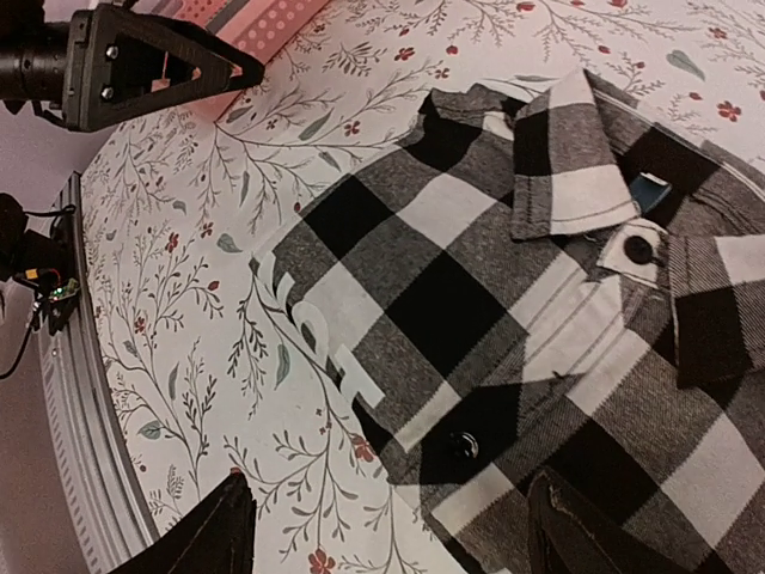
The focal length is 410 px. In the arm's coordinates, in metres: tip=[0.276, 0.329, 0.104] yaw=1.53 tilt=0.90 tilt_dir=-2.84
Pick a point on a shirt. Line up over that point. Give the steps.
Shirt: pixel (510, 323)
Spot straight below the gripper: (446, 475)
Error right in the image ≈ 0.029 m
Error up in the image ≈ 0.055 m
Image right, in the arm's axes = (cos(yaw), sin(yaw)) = (cos(1.53), sin(1.53)) = (0.041, 0.999)
Image up, in the arm's axes = (-sin(yaw), cos(yaw)) = (-0.999, 0.041)
Move = error right · image right + error up · image up = 0.029 · (0.041, 0.999) + 0.055 · (-0.999, 0.041) = (-0.054, 0.031) m
Goal = tip + move = (0.276, 0.329) + (-0.054, 0.031) = (0.222, 0.360) m
Length of the move = √((-0.054)² + 0.031²) = 0.062 m
Lined up already (within 0.02 m)? 0.062 ≥ 0.02, so no
